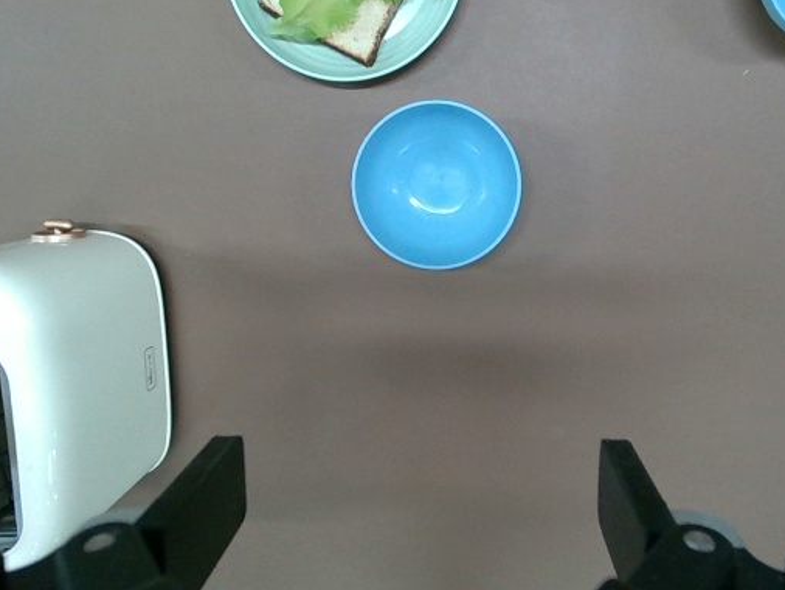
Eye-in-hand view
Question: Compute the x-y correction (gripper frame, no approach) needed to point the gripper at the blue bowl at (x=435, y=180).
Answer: Left 14 millimetres, up 69 millimetres.

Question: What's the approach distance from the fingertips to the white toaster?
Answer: 243 millimetres.

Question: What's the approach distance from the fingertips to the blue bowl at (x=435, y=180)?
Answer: 363 millimetres.

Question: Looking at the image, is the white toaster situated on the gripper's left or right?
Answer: Left.

